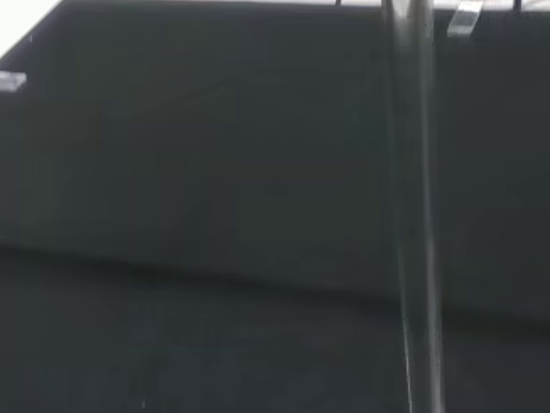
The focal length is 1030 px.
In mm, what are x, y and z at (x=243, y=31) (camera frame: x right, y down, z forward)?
(-24, -135, 797)

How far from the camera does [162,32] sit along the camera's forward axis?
810mm

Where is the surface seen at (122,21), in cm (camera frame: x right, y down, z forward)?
(-12.4, -15.1, 83.8)

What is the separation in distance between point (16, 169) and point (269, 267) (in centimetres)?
20.7

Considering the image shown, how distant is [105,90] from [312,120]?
164mm

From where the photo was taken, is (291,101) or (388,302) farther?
(291,101)

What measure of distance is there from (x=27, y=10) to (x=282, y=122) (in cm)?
223.1

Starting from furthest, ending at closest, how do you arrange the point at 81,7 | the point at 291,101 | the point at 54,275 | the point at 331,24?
the point at 81,7
the point at 331,24
the point at 291,101
the point at 54,275

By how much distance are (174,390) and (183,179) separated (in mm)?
181

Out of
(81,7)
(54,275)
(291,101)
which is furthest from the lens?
(81,7)

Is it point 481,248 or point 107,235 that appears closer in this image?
point 481,248

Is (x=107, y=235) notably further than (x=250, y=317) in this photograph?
Yes

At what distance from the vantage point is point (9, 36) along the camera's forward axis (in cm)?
263.9

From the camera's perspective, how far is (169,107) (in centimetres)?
71.8

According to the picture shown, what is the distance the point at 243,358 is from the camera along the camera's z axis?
1.677 ft

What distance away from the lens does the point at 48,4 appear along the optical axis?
9.081 feet

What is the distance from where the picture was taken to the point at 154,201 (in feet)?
2.06

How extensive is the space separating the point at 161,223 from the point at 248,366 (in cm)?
13.6

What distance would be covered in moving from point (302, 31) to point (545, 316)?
350 mm

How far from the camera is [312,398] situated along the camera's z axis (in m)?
0.48

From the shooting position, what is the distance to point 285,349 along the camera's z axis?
51.2 cm

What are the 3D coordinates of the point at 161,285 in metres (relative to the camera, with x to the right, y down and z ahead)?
(-0.062, 0.044, 0.562)

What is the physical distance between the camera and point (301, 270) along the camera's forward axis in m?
0.56
